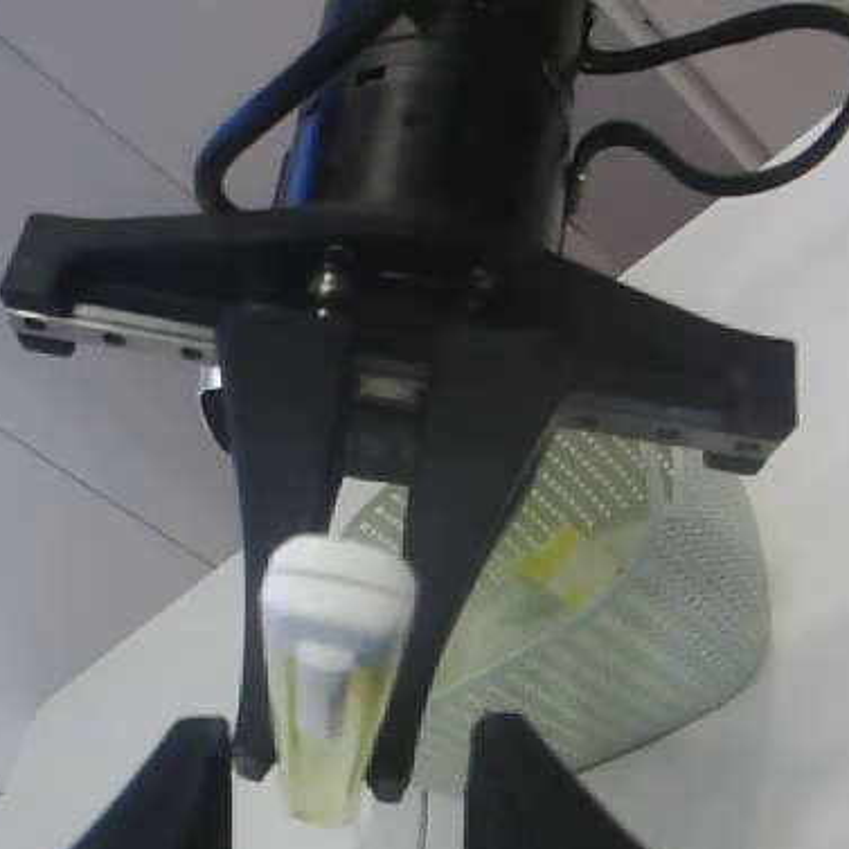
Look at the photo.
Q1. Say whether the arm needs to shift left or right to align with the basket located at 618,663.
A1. right

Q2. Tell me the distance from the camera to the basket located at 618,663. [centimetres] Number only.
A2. 41.5

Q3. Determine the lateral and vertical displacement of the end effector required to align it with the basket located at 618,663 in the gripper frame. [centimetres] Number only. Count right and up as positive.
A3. (10.5, -13.2)

